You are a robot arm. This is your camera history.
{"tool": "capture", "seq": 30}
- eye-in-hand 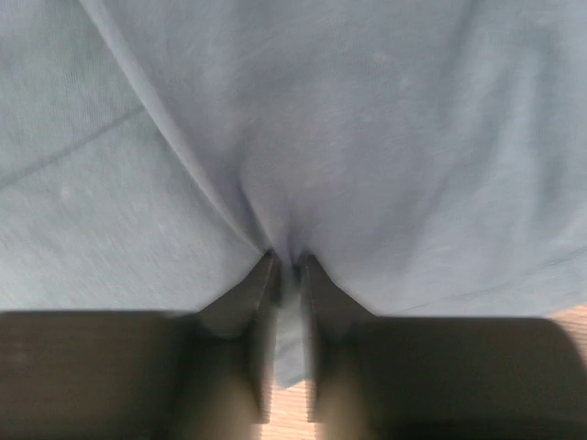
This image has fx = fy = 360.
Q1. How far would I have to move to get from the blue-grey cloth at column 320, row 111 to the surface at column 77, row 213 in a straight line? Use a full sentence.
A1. The actual distance between the blue-grey cloth at column 320, row 111 and the surface at column 77, row 213 is close to 4.0in.

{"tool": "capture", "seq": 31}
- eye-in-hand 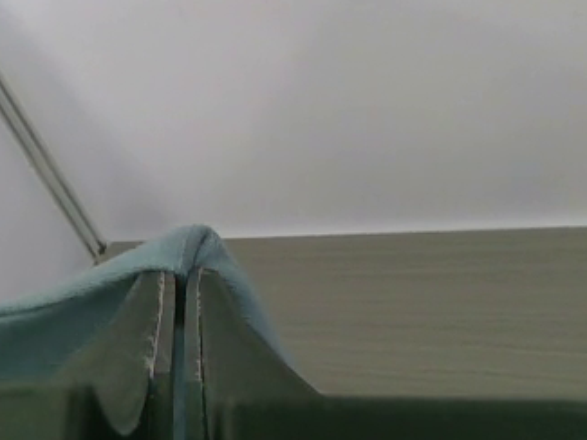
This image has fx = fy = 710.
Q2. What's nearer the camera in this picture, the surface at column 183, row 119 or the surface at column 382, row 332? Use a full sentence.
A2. Comparing how far the surface at column 183, row 119 and the surface at column 382, row 332 are from the camera, the nearer is the surface at column 382, row 332.

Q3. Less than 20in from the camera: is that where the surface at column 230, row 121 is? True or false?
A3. False.

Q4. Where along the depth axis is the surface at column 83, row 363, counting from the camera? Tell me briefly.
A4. The depth of the surface at column 83, row 363 is 3.4in.

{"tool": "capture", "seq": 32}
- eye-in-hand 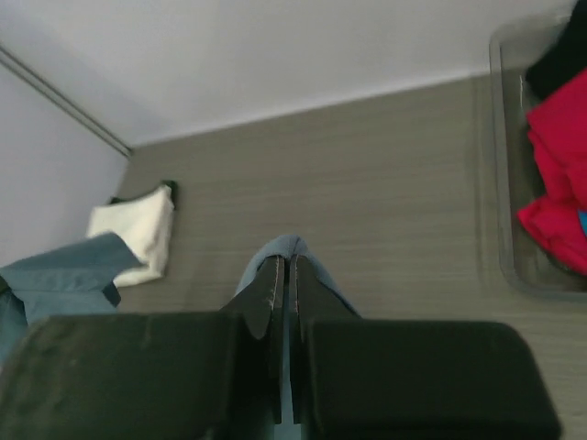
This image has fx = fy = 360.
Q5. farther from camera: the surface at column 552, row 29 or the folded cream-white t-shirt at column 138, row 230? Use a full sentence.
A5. Of the surface at column 552, row 29 and the folded cream-white t-shirt at column 138, row 230, the one farther from the camera is the folded cream-white t-shirt at column 138, row 230.

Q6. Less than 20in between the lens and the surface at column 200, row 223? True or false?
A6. False.

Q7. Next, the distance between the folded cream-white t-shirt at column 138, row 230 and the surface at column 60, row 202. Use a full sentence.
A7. Between the folded cream-white t-shirt at column 138, row 230 and the surface at column 60, row 202, the distance is 10.5in.

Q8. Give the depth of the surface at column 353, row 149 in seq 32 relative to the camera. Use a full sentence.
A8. From where the picture was taken, the surface at column 353, row 149 in seq 32 is about 25.7in away.

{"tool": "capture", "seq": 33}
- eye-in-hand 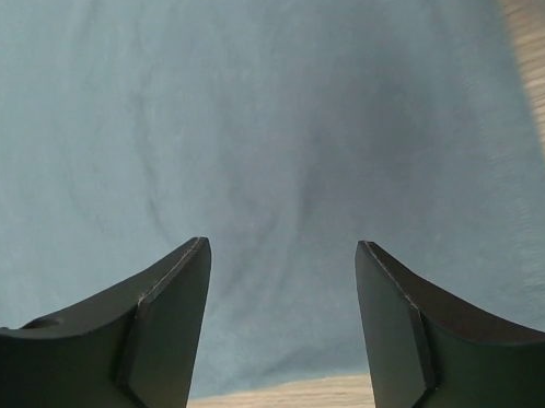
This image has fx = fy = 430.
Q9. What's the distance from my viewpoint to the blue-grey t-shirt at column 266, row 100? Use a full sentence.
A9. Along the camera's viewing axis, the blue-grey t-shirt at column 266, row 100 is 9.0in out.

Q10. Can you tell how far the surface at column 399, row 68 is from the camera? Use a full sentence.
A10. The scene depth at the surface at column 399, row 68 is 7.8in.

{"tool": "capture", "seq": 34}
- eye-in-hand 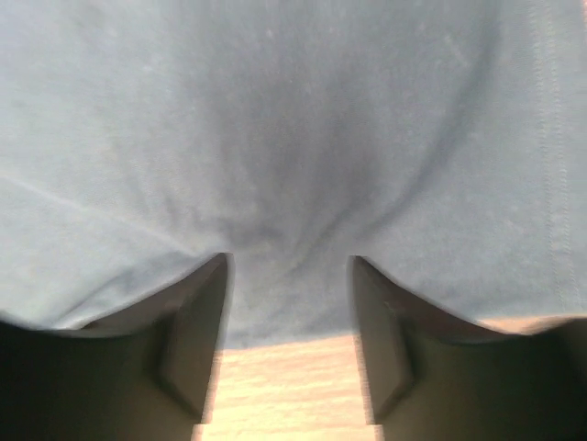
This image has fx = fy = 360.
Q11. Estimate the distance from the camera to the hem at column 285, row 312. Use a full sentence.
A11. Relative to the camera, the hem at column 285, row 312 sits at a depth of 7.9in.

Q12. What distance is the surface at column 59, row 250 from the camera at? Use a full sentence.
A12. Looking through the camera, the surface at column 59, row 250 is about 8.9in away.

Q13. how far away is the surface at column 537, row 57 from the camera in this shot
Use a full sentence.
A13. The camera is separated from the surface at column 537, row 57 by 5.7in.

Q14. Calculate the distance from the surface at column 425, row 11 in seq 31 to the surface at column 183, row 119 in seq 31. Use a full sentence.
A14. The distance of the surface at column 425, row 11 in seq 31 from the surface at column 183, row 119 in seq 31 is about 15.6in.

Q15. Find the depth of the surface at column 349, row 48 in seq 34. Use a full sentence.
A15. The depth of the surface at column 349, row 48 in seq 34 is 6.3in.

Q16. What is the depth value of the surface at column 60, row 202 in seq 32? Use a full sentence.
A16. The surface at column 60, row 202 in seq 32 sits 33.9in from the camera.

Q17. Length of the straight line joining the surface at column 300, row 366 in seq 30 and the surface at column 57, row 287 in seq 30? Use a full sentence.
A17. The actual distance between the surface at column 300, row 366 in seq 30 and the surface at column 57, row 287 in seq 30 is close to 4.4in.

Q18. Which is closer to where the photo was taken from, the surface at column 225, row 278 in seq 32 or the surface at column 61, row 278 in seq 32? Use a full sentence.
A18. Depth-wise, of the surface at column 225, row 278 in seq 32 and the surface at column 61, row 278 in seq 32, the nearer is the surface at column 61, row 278 in seq 32.

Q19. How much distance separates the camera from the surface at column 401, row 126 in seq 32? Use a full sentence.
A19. The range from the camera to the surface at column 401, row 126 in seq 32 is 24.9in.

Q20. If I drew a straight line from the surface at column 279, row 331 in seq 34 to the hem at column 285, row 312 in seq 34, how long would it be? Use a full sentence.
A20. Taking depth into account, the surface at column 279, row 331 in seq 34 and the hem at column 285, row 312 in seq 34 are 0.5in apart.

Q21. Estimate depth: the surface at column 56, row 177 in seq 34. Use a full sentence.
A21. Along the camera's viewing axis, the surface at column 56, row 177 in seq 34 is 8.4in out.

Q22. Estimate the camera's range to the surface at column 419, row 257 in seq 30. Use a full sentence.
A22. As far as I can tell, the surface at column 419, row 257 in seq 30 is 5.9in from the camera.

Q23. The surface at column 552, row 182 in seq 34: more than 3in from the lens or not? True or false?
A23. True.

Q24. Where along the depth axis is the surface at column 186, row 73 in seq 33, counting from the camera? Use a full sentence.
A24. From the lens, the surface at column 186, row 73 in seq 33 is about 9.8in away.

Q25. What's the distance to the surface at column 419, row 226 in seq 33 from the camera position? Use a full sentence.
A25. The depth of the surface at column 419, row 226 in seq 33 is 8.1in.

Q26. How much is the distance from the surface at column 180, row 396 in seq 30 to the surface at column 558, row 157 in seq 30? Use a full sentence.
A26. The surface at column 180, row 396 in seq 30 and the surface at column 558, row 157 in seq 30 are 6.1in apart.

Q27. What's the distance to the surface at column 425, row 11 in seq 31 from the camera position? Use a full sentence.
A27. Looking through the camera, the surface at column 425, row 11 in seq 31 is about 31.9in away.

